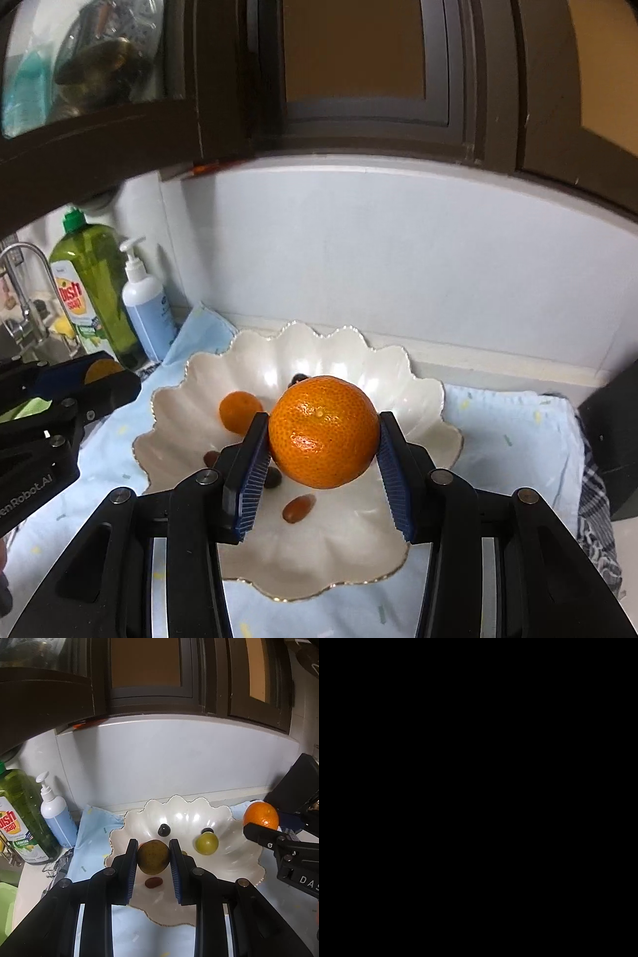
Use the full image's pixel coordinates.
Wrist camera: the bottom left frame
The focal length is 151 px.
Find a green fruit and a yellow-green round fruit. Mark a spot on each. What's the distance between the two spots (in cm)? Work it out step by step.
Green fruit: at (207, 843), depth ≈ 26.7 cm
Yellow-green round fruit: at (153, 857), depth ≈ 10.2 cm
Offset in the image plane ≈ 10.8 cm
Depth offset = 26.7 - 10.2 = 16.5 cm
Distance = √(offset in the image plane² + depth offset²) = √(10.8² + 16.5²) = 19.7 cm
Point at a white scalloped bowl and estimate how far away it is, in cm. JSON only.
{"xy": [241, 854], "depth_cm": 25.0}
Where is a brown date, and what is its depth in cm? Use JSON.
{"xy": [153, 882], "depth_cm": 23.4}
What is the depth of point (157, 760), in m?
0.30
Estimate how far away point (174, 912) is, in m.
0.18
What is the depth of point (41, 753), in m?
0.23
